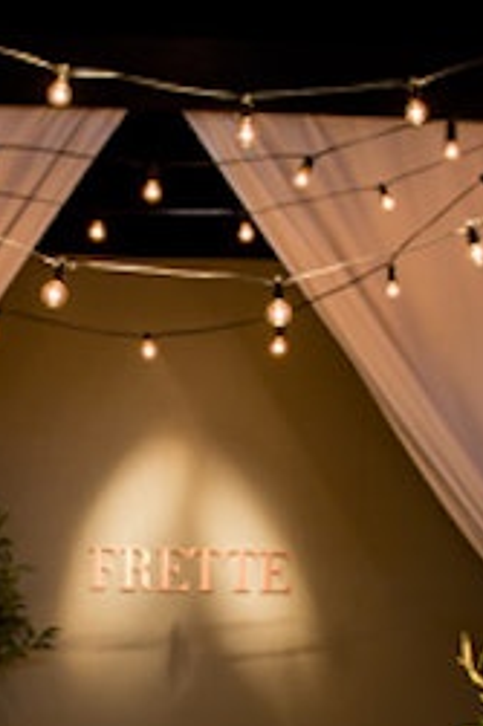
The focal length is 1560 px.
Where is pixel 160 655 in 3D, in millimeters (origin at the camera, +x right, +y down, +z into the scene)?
(-257, 933, 4919)

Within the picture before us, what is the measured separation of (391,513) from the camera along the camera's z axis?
5.11 meters

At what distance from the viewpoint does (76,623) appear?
489 centimetres

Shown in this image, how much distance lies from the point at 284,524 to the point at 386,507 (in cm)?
34

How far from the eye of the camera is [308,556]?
504 cm

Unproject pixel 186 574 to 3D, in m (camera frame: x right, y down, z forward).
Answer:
(-0.18, 0.68, 4.98)

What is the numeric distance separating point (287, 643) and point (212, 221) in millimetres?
1416

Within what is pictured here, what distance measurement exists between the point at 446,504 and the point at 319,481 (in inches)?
17.6

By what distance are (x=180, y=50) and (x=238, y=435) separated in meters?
1.22

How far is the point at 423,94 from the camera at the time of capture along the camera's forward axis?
5026 mm

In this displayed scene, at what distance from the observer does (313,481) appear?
201 inches

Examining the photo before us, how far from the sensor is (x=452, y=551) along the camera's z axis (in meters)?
5.11

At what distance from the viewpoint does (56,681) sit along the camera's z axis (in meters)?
4.85

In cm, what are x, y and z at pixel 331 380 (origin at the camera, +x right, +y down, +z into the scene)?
(29, 6, 516)

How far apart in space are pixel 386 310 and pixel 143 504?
0.98 m

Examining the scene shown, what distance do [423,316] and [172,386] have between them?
835 mm

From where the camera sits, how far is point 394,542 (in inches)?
201

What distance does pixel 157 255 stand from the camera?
205 inches
